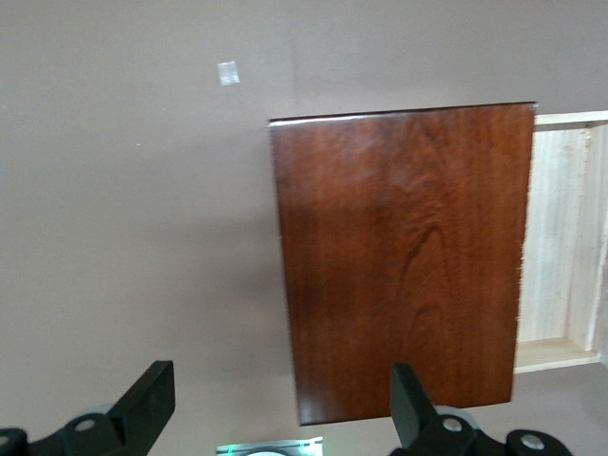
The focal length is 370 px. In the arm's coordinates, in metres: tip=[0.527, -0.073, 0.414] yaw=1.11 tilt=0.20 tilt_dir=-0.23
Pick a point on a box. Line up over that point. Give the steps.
Box: pixel (405, 256)
Going straight down, the gripper lands at: (286, 236)
Offset right in the picture ≈ 0.120 m
Offset up in the picture ≈ -0.026 m
Picture right, in the arm's axes = (cos(yaw), sin(yaw)) = (cos(1.11), sin(1.11)) = (0.445, 0.896)
Picture up, in the arm's axes = (-sin(yaw), cos(yaw)) = (-0.896, 0.445)
Move = offset right × picture right + offset up × picture up = 0.120 × (0.445, 0.896) + (-0.026) × (-0.896, 0.445) = (0.077, 0.096) m
Goal = tip + move = (0.527, -0.073) + (0.077, 0.096) = (0.604, 0.023) m
Length of the move = √(0.077² + 0.096²) = 0.123 m
Lined up to begin with (within 0.02 m)? 0.123 ≥ 0.02, so no
